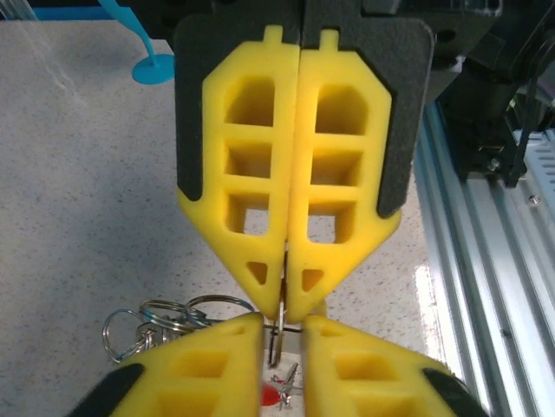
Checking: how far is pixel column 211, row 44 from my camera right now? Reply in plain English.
Pixel column 211, row 44 appears at a camera distance of 6.8 cm.
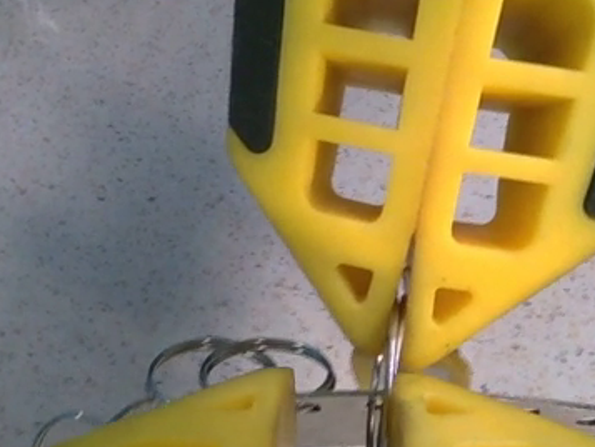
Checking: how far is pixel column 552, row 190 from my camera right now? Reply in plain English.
Pixel column 552, row 190 appears at a camera distance of 7.9 cm.
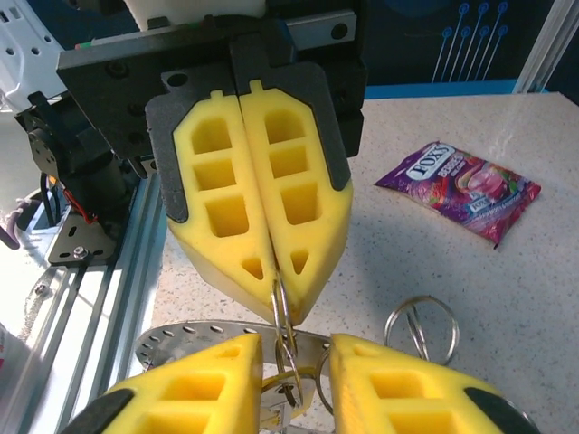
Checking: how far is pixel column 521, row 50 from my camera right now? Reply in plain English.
Pixel column 521, row 50 appears at a camera distance of 70.0 cm.
